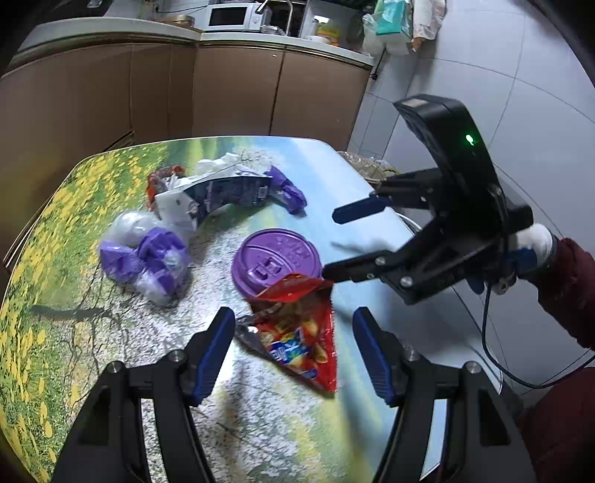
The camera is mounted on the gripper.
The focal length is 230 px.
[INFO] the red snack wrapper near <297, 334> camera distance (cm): 14.0
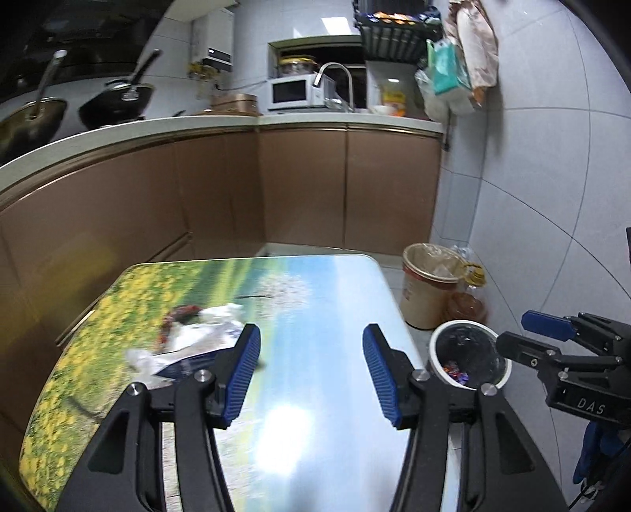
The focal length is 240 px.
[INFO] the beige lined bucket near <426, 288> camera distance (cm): 80.3
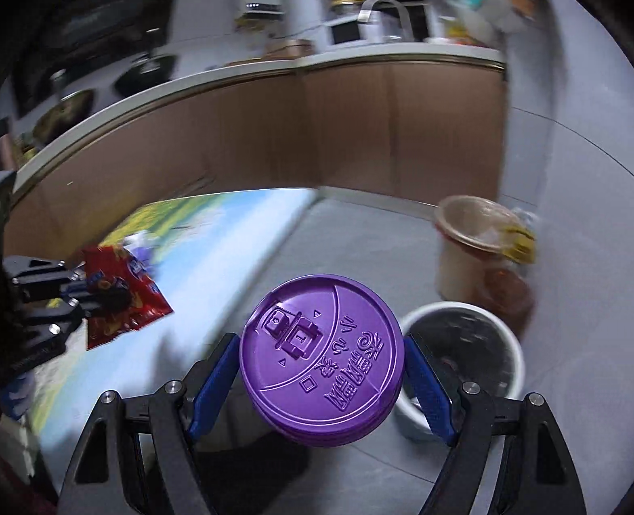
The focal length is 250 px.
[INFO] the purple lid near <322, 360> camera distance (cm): 9.9
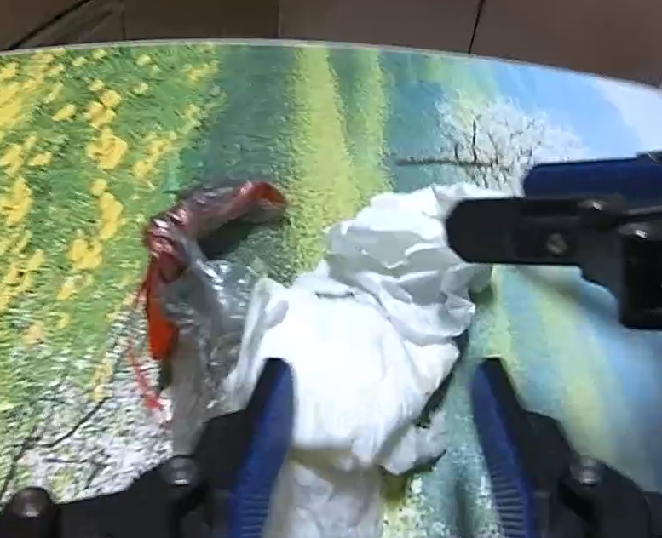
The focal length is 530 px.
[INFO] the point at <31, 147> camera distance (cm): 24.3
